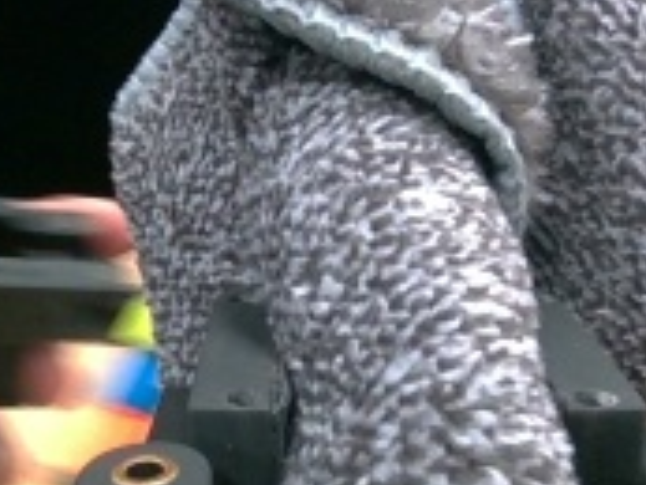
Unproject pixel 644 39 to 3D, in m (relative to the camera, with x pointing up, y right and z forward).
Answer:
(0.024, 0.037, 0.096)

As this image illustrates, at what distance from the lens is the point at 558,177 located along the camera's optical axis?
0.326 feet

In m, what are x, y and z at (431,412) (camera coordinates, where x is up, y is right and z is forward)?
(-0.014, 0.009, 0.068)

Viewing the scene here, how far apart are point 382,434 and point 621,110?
52 mm

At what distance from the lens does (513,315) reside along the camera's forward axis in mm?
75

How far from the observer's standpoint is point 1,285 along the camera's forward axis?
19.1cm

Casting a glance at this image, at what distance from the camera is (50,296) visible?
198 millimetres

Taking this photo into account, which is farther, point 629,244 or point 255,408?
point 629,244

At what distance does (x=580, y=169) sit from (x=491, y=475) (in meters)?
0.047

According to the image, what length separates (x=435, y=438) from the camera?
67mm

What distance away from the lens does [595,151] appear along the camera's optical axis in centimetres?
9.7

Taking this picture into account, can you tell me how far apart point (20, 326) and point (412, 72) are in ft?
0.483

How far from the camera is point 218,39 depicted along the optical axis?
99 millimetres

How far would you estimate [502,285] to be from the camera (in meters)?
0.076

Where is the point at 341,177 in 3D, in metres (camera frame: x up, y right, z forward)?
(0.007, 0.002, 0.084)

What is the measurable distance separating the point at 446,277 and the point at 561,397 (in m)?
0.016

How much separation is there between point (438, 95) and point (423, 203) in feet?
0.047

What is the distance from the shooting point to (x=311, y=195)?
8.5 cm

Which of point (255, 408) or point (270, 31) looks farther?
point (270, 31)

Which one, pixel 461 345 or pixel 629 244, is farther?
pixel 629 244
